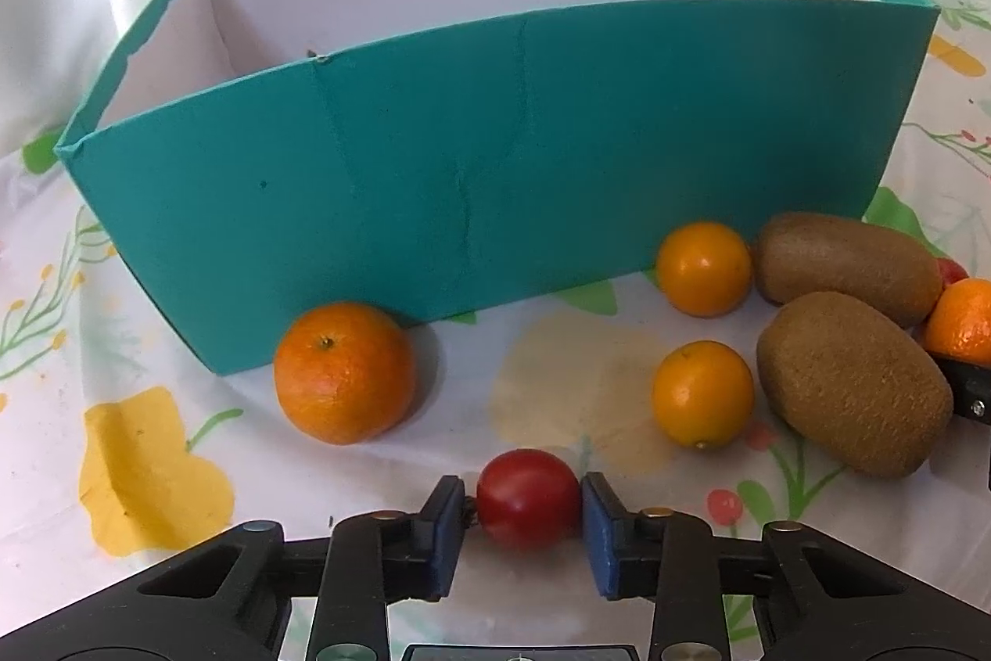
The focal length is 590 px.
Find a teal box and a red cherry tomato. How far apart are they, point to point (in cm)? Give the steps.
Teal box: at (444, 100), depth ≈ 13.6 cm
Red cherry tomato: at (526, 492), depth ≈ 13.7 cm
Gap in the image plane ≈ 9.8 cm
Depth gap = 13.7 - 13.6 = 0.1 cm
Distance = sqrt(gap in the image plane^2 + depth gap^2) = sqrt(9.8^2 + 0.1^2) = 9.8 cm
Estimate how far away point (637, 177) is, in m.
0.175
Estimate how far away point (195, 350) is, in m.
0.186
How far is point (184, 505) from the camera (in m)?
0.171
